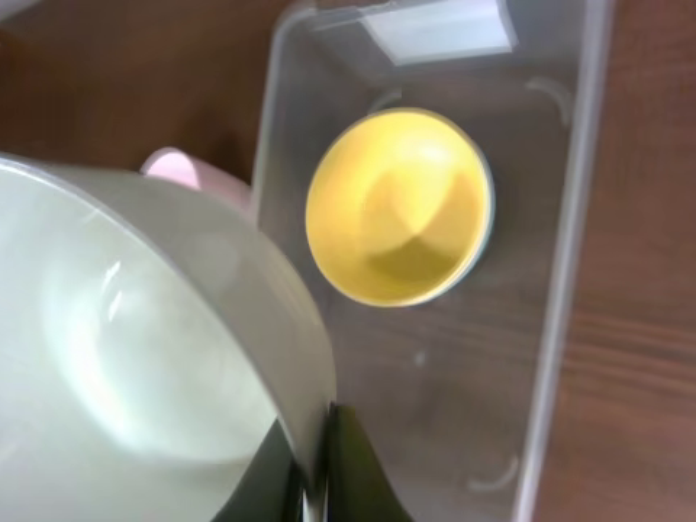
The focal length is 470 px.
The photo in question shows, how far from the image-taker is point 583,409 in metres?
0.301

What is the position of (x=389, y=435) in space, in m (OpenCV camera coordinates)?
(0.031, 0.133, 0.363)

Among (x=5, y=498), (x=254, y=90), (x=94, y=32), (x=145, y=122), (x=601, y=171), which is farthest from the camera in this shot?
(x=94, y=32)

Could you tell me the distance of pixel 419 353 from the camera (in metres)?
0.355

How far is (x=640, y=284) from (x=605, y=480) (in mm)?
118

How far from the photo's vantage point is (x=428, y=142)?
12.28 inches

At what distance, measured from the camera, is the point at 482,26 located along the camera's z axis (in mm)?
282

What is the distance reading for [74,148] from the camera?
624 mm

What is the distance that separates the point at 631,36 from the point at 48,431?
0.362 metres

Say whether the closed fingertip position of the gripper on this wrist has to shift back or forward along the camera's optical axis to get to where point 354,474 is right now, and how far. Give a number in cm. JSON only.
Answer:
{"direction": "back", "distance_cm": 2.8}

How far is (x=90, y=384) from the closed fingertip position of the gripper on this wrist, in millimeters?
81

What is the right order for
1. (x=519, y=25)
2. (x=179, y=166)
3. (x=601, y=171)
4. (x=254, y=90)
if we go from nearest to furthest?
1. (x=601, y=171)
2. (x=519, y=25)
3. (x=179, y=166)
4. (x=254, y=90)

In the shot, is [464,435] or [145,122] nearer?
[464,435]

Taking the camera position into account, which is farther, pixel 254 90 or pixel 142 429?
pixel 254 90

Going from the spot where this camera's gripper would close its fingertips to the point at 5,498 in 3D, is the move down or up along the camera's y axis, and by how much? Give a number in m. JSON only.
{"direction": "down", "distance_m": 0.031}

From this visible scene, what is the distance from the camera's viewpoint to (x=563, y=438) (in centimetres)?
30.6

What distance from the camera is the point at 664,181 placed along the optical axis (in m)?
0.288

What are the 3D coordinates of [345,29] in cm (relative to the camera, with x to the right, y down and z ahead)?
(-0.2, -15.0, 30.4)

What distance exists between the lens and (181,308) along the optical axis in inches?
5.07

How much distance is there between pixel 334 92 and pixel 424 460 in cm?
28.1

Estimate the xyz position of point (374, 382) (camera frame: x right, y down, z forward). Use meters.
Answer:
(0.020, 0.095, 0.372)

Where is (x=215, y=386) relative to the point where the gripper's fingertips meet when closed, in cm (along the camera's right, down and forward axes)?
(-3.0, 0.2, 4.0)

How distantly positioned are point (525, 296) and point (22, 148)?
772mm

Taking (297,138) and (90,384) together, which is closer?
(90,384)

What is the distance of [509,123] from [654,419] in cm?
20.1

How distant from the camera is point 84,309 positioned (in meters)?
0.131

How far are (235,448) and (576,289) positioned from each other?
0.245m
